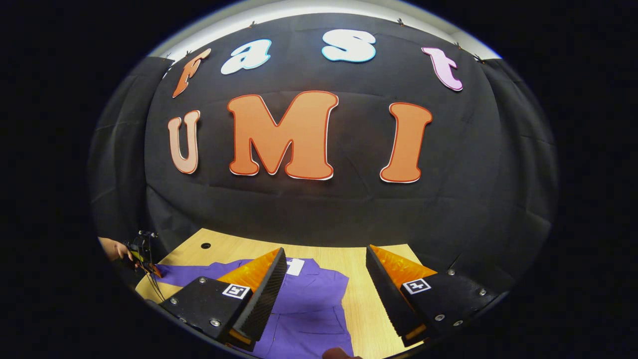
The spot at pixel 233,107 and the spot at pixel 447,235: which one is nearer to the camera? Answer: The spot at pixel 233,107.
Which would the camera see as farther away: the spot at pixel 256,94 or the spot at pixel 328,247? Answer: The spot at pixel 328,247.
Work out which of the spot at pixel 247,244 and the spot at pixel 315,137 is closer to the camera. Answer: The spot at pixel 315,137.
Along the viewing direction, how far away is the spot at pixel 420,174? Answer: Approximately 19.0 inches.
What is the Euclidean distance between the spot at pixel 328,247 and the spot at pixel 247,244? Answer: Approximately 15.0 inches.
